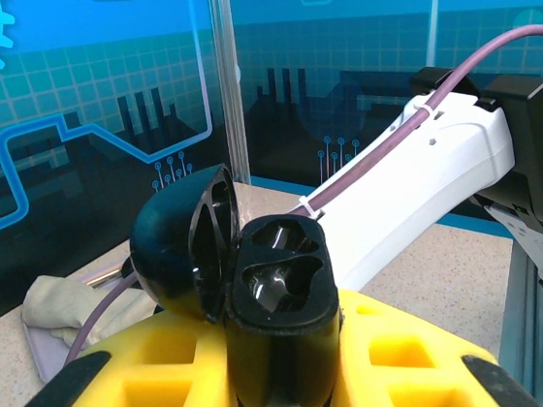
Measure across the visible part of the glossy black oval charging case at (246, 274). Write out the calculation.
True size ≈ 4.7 cm
Edge pixels: (170, 185), (335, 378)
Size in pixels = √((335 - 170)² + (378 - 185)²) = 254 px
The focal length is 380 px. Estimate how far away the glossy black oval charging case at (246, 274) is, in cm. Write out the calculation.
Distance = focal length · true size / size in pixels = 380 · 4.7 / 254 = 7.0 cm
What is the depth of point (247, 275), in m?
0.071
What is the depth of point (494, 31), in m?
0.658
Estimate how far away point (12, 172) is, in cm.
61.2
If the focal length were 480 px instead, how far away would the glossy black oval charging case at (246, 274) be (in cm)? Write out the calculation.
Distance = focal length · true size / size in pixels = 480 · 4.7 / 254 = 8.9 cm
